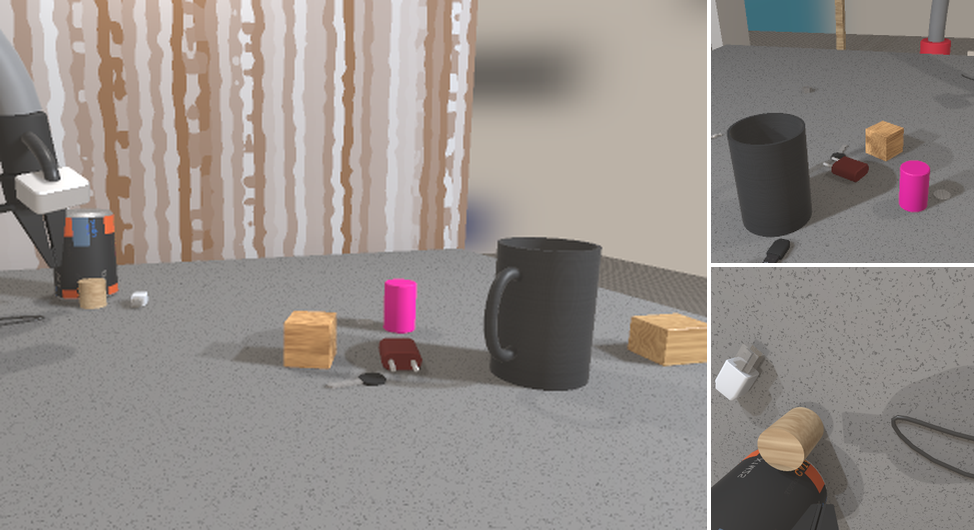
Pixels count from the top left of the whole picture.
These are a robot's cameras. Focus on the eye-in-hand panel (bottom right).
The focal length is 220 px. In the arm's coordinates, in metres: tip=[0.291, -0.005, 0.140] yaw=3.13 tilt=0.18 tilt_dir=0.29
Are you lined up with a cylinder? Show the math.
Cylinder: at (791, 438)
Spot straight below the gripper: (848, 452)
Error right in the picture ≈ -0.023 m
Error up in the picture ≈ 0.028 m
Picture right, in the arm's axes = (cos(yaw), sin(yaw)) = (cos(3.13), sin(3.13)) = (-1.000, 0.012)
Picture up, in the arm's axes = (-sin(yaw), cos(yaw)) = (-0.012, -1.000)
Move = error right × picture right + error up × picture up = -0.023 × (-1.000, 0.012) + 0.028 × (-0.012, -1.000) = (0.023, -0.028) m
Target = tip + move = (0.291, -0.005) + (0.023, -0.028) = (0.314, -0.033) m
Distance to move = √(0.023² + (-0.028)²) = 0.036 m
Lined up (within 0.02 m)? 0.036 ≥ 0.02, so no
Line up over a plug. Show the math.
Plug: at (739, 372)
Spot straight below the gripper: (848, 452)
Error right in the picture ≈ -0.063 m
Error up in the picture ≈ 0.060 m
Picture right, in the arm's axes = (cos(yaw), sin(yaw)) = (cos(3.13), sin(3.13)) = (-1.000, 0.012)
Picture up, in the arm's axes = (-sin(yaw), cos(yaw)) = (-0.012, -1.000)
Move = error right × picture right + error up × picture up = -0.063 × (-1.000, 0.012) + 0.060 × (-0.012, -1.000) = (0.062, -0.061) m
Target = tip + move = (0.291, -0.005) + (0.062, -0.061) = (0.353, -0.066) m
Distance to move = √(0.062² + (-0.061)²) = 0.087 m
Lined up before the move (within 0.02 m)? 0.087 ≥ 0.02, so no
